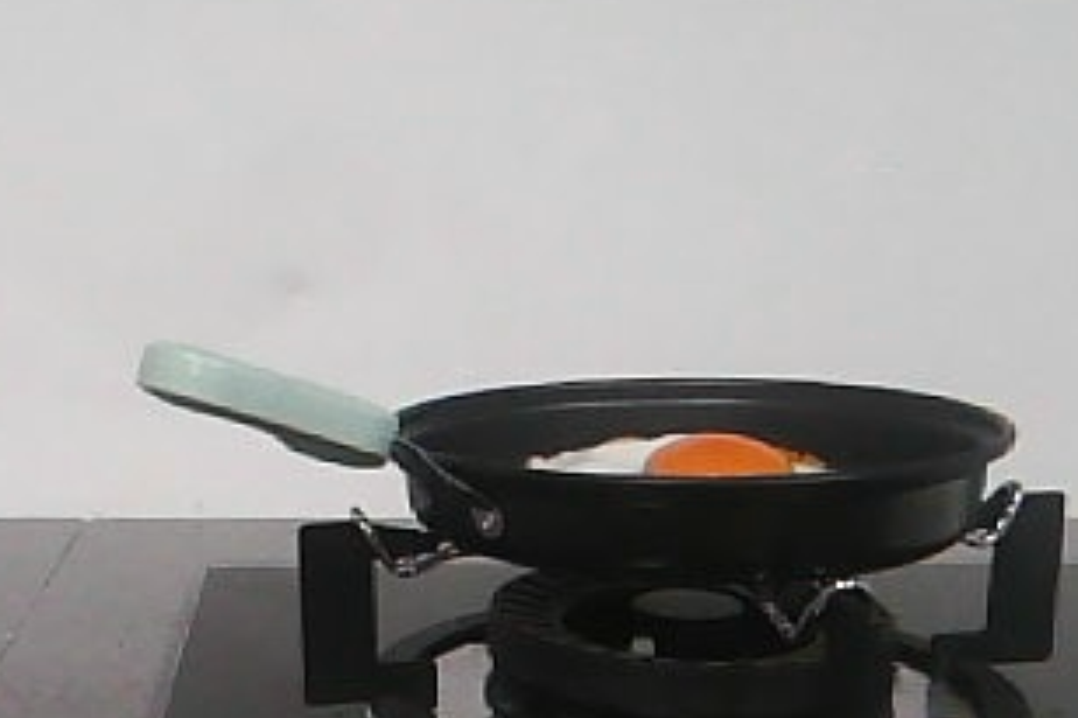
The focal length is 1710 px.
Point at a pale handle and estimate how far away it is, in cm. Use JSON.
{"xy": [267, 401], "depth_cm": 38.0}
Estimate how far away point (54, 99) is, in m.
0.691
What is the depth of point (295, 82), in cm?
69.1
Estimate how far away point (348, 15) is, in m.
0.683
